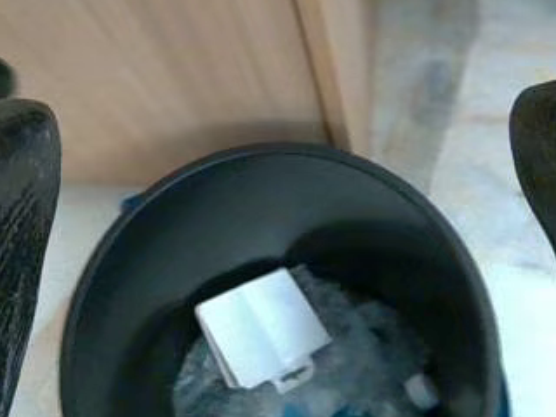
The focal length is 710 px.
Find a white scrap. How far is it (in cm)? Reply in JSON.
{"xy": [261, 334], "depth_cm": 61.4}
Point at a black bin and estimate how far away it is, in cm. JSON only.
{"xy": [106, 400], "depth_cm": 48.9}
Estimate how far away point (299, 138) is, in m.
0.63
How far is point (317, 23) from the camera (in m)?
0.46
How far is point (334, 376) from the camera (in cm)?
60.8
